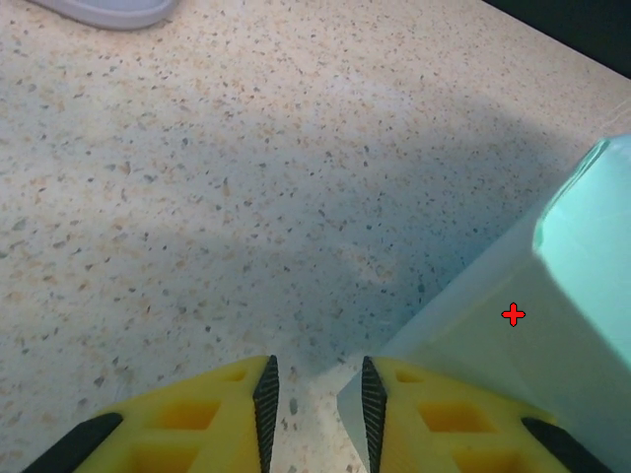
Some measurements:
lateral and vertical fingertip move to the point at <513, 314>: Right 33 mm, then up 31 mm
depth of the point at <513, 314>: 65 mm
